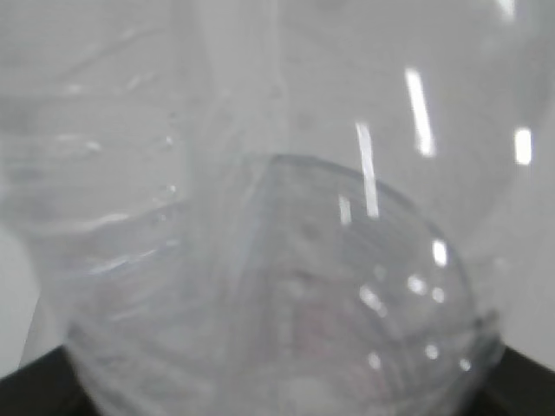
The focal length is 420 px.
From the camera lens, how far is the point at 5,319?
376mm

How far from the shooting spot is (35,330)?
0.42 meters

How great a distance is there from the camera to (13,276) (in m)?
0.39

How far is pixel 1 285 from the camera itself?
0.37m

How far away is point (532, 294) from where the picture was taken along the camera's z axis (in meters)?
0.37
